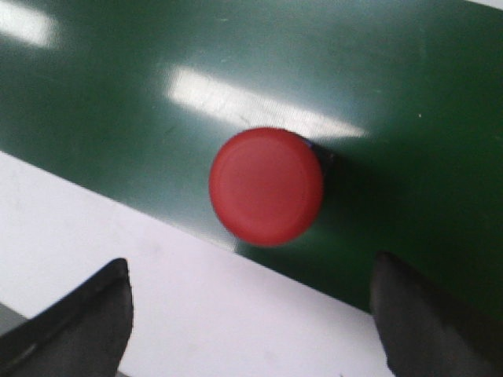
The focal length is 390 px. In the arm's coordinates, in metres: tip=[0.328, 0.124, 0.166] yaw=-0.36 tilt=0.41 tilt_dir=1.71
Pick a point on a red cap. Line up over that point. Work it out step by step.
Red cap: at (266, 185)
Spot straight below the gripper: (291, 240)
Gap right in the picture ~ 0.004 m
Gap up in the picture ~ 0.029 m
Picture right, in the arm's axes = (cos(yaw), sin(yaw)) = (cos(-0.36), sin(-0.36)) = (0.936, -0.352)
Picture up, in the arm's axes = (-sin(yaw), cos(yaw)) = (0.352, 0.936)
Move = gap right * picture right + gap up * picture up = 0.004 * (0.936, -0.352) + 0.029 * (0.352, 0.936) = (0.014, 0.026) m
New position = tip + move = (0.328, 0.124) + (0.014, 0.026) = (0.342, 0.150) m
Distance to move = sqrt(0.014**2 + 0.026**2) = 0.030 m
Lined up already (within 0.02 m)? 0.030 >= 0.02, so no
